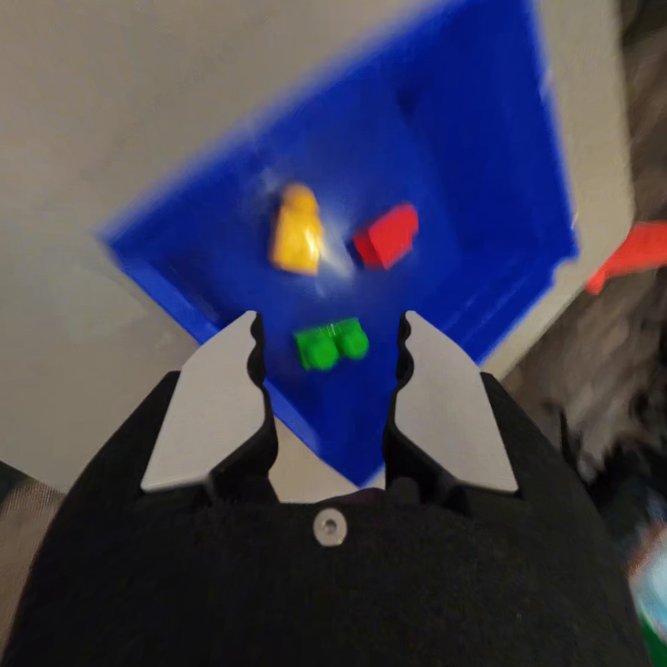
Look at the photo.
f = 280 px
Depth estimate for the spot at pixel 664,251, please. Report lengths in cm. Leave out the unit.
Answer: 121.3
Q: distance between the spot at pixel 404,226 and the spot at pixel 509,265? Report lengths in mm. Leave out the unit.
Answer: 125
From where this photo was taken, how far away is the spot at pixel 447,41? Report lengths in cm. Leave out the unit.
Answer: 21.2
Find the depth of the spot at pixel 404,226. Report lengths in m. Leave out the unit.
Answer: 0.253
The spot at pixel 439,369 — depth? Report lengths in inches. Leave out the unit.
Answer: 3.6
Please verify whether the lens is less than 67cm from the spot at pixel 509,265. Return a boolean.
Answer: true
